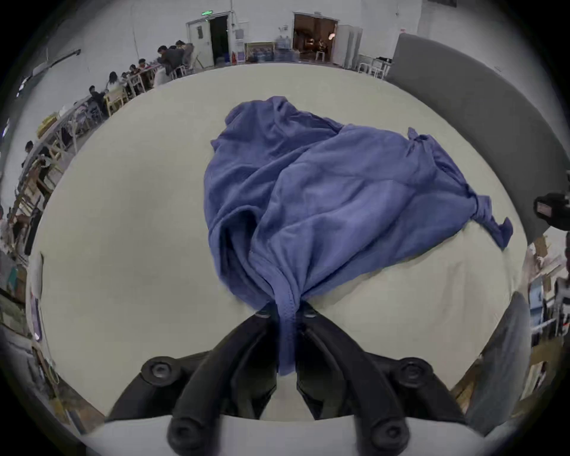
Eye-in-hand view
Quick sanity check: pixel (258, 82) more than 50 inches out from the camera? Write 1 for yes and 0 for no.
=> 0
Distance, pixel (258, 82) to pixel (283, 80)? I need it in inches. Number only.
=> 4.2
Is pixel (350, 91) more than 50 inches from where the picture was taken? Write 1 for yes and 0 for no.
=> 0
